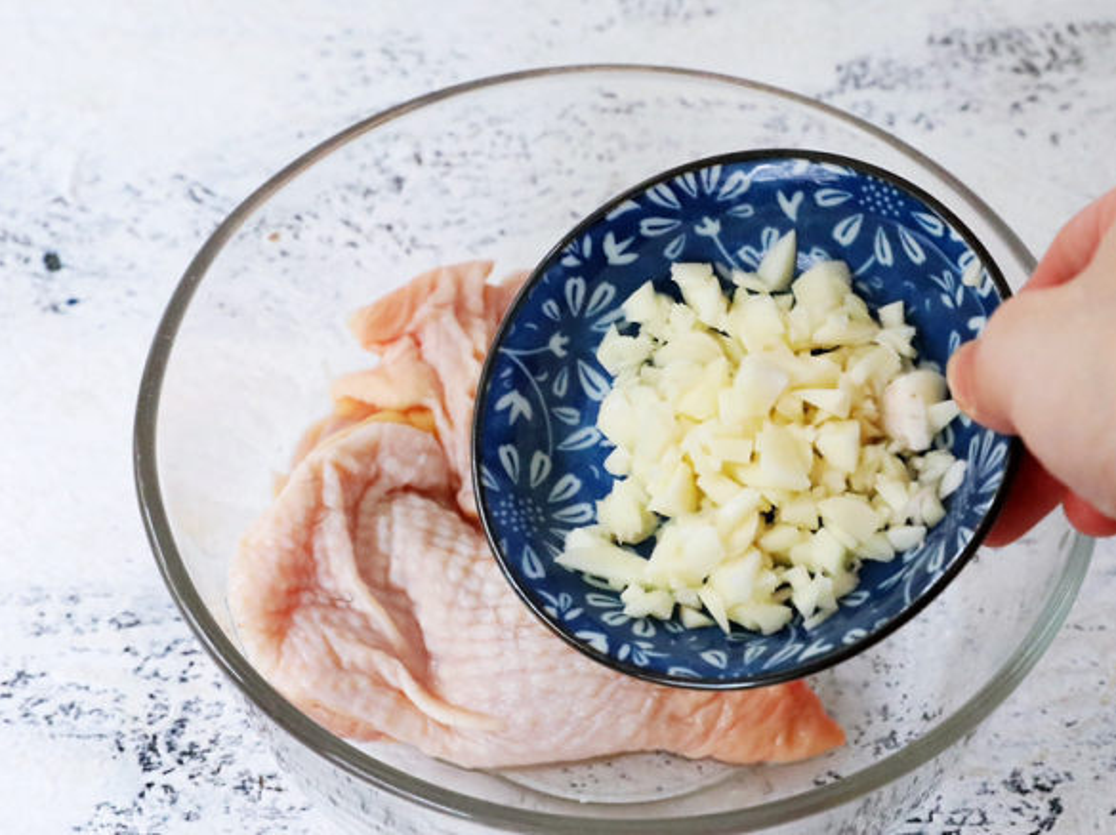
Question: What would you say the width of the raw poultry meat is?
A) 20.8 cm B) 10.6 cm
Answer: B) 10.6 cm

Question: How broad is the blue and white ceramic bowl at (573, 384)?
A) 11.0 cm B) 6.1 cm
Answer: A) 11.0 cm

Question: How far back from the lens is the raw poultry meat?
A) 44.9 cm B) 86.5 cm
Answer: A) 44.9 cm

